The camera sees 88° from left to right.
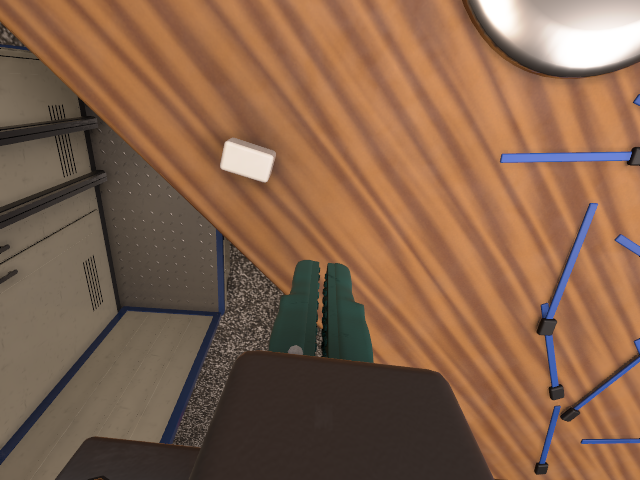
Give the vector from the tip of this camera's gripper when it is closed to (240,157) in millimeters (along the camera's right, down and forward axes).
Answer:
(-79, -100, 162)

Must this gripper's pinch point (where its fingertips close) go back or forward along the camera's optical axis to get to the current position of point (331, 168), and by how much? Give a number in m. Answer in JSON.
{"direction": "forward", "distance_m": 0.199}

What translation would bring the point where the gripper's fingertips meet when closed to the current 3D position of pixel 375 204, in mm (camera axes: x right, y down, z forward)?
(63, -59, 217)

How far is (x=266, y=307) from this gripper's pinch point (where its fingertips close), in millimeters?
1211

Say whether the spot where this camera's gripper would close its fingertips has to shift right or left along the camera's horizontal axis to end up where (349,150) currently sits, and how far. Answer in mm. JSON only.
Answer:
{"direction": "right", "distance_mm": 31}

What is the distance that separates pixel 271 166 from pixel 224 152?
47 mm

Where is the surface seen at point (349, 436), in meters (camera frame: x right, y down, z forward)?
(0.003, 0.022, 0.037)

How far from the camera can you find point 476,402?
0.525m

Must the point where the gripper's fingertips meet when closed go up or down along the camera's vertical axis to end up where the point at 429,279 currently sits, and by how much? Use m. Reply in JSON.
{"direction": "down", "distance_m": 0.032}

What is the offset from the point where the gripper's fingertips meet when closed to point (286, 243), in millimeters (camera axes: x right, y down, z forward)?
(-41, -14, 235)

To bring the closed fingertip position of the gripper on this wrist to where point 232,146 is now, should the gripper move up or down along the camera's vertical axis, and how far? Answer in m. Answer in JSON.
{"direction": "up", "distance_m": 0.109}

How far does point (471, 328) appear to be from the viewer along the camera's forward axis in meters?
0.463

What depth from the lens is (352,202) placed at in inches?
15.08

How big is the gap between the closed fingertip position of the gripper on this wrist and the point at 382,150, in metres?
0.233

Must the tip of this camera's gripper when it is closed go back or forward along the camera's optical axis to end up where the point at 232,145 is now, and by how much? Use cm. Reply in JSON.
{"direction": "forward", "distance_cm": 15.7}

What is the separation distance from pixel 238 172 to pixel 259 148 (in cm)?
3.3

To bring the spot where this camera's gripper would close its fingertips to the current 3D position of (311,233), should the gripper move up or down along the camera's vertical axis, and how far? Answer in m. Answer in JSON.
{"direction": "up", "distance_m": 0.026}

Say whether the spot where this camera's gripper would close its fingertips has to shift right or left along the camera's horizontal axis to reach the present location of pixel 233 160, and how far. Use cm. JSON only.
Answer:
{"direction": "left", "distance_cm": 8.6}

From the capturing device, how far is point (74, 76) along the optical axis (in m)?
0.323

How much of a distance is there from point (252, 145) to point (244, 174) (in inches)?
1.25
